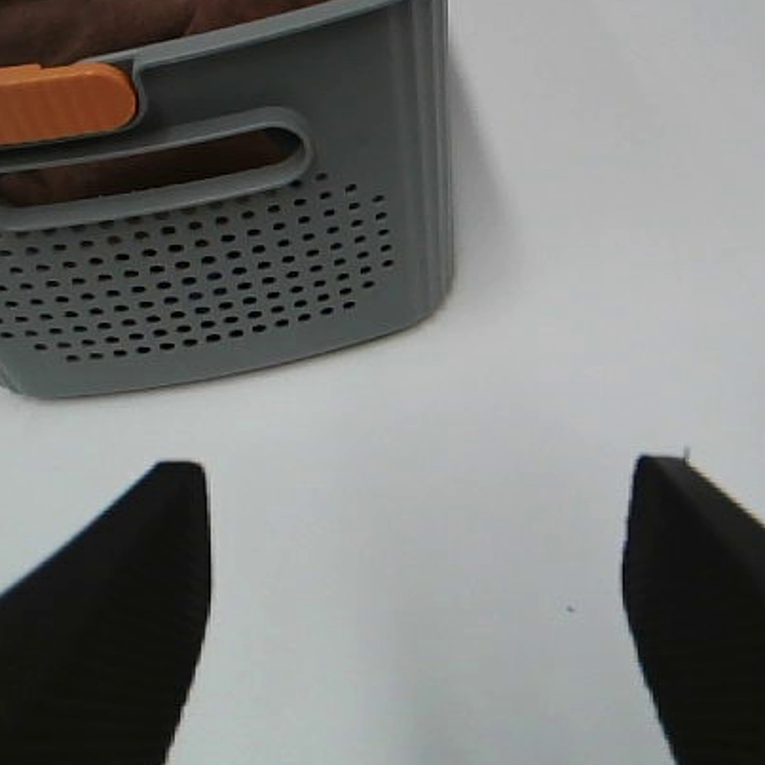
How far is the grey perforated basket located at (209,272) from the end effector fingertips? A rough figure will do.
approx 28 cm
